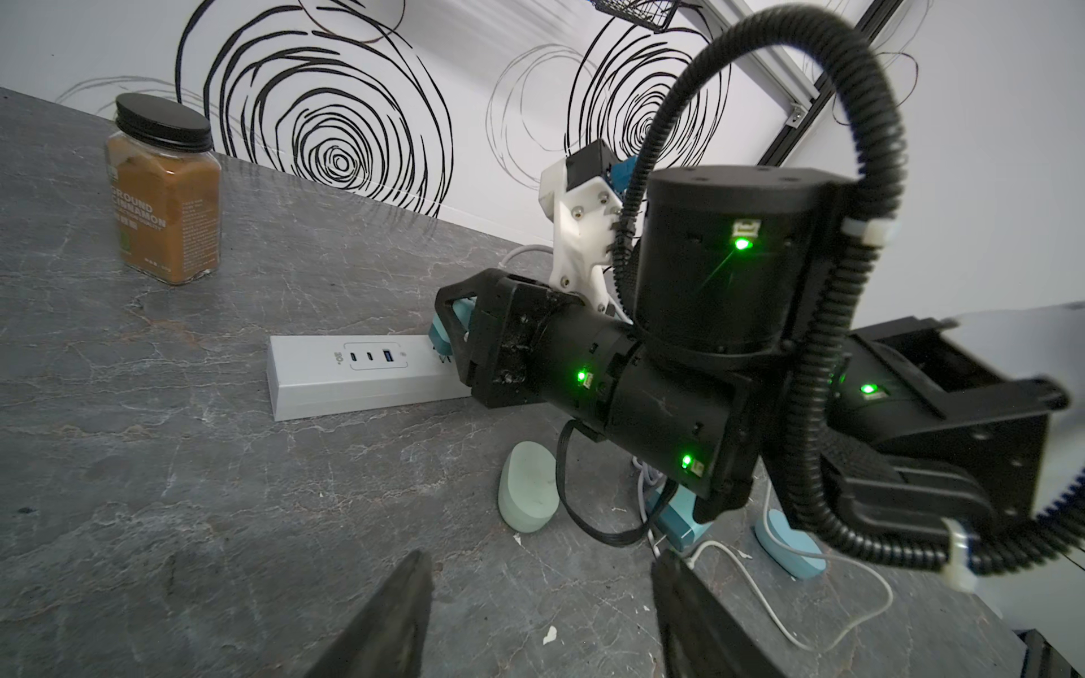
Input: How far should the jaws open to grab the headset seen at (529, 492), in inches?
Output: approx. 1.6 in
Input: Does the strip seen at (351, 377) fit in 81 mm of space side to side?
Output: yes
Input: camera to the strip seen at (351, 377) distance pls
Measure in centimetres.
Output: approx. 24.9 cm
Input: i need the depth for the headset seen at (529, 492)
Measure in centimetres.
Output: approx. 25.6 cm
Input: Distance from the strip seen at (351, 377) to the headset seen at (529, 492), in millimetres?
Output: approx. 138 mm
